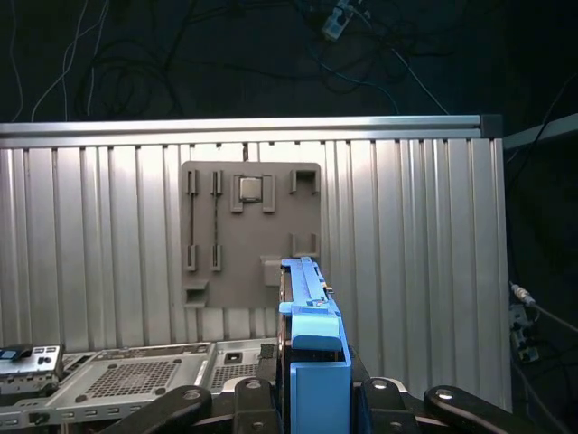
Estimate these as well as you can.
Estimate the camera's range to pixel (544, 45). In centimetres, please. 147.9
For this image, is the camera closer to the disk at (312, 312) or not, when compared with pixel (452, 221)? Yes
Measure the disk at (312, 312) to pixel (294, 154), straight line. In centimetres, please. 45.3
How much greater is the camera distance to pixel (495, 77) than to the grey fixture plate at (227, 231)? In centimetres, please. 93.4
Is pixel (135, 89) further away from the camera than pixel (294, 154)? Yes
